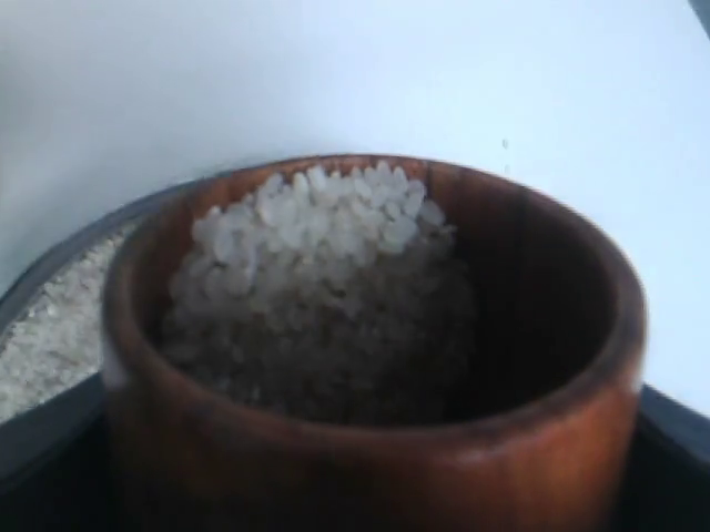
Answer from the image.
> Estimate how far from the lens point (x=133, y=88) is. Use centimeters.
Around 25.2 centimeters.
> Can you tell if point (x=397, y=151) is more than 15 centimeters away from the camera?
Yes
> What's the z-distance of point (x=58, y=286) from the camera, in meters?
Close to 0.200 meters.
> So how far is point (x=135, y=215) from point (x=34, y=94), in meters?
It comes to 0.079 meters.
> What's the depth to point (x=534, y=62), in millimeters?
Close to 297 millimeters.
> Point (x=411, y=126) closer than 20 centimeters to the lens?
No
